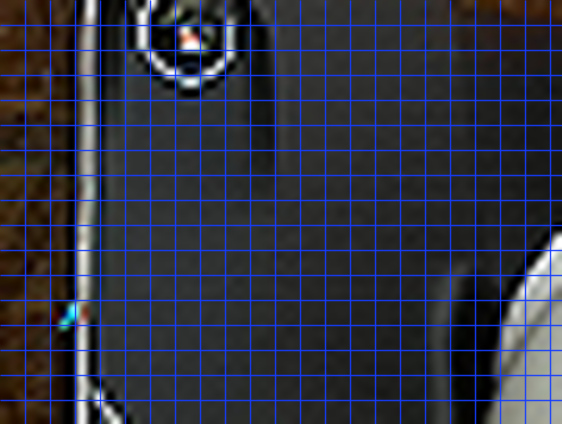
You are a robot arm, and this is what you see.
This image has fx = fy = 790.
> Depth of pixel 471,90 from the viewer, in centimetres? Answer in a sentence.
It's 52.0 cm away.
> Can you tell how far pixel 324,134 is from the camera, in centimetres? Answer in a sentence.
The depth is 45.7 cm.
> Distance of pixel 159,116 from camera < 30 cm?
No.
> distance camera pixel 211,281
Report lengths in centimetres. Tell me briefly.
Maybe 41.9 cm.
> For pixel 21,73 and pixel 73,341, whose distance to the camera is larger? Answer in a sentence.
Pixel 21,73 is the more distant one.
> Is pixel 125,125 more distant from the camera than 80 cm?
No.
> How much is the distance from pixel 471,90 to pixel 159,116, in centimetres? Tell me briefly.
About 20.9 cm.
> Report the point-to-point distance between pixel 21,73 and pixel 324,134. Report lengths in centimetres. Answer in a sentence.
The distance is about 37.0 cm.
